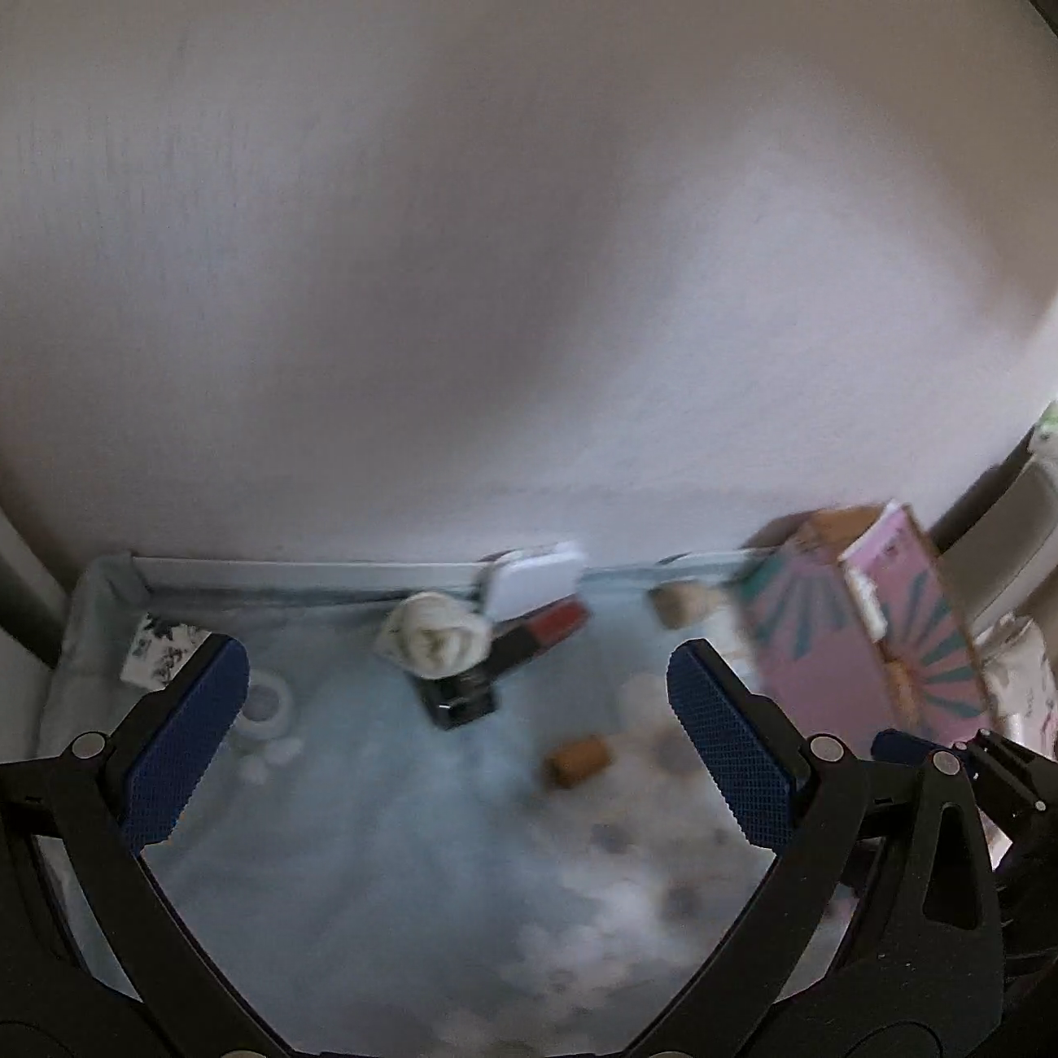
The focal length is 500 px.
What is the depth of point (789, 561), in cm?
32.7
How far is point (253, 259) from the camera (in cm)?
13.5
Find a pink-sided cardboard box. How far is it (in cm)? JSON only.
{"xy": [859, 619], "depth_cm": 26.2}
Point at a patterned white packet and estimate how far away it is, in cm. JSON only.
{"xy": [159, 644], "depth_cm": 26.7}
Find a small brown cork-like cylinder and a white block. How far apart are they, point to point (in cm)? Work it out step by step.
Small brown cork-like cylinder: at (578, 762), depth ≈ 28.7 cm
White block: at (533, 580), depth ≈ 31.0 cm
Offset across the image ≈ 12.0 cm
Depth offset = 31.0 - 28.7 = 2.3 cm
Straight-line distance = sqrt(offset across the image^2 + depth offset^2) = sqrt(12.0^2 + 2.3^2) = 12.2 cm
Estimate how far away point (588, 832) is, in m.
0.296
